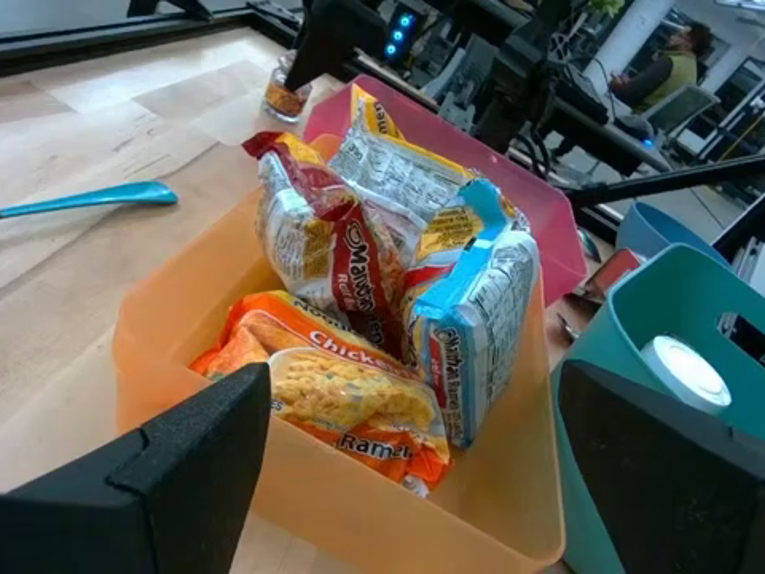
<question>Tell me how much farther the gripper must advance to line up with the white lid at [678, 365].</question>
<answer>13.0 cm</answer>
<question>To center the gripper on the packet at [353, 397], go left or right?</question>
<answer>left</answer>
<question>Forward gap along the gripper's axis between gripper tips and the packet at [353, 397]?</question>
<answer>9.3 cm</answer>
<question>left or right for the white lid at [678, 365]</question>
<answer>right</answer>
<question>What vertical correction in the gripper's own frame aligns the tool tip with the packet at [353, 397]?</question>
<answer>down: 6.1 cm</answer>
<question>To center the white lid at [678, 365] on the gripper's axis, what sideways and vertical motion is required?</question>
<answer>right: 14.2 cm, down: 6.6 cm</answer>
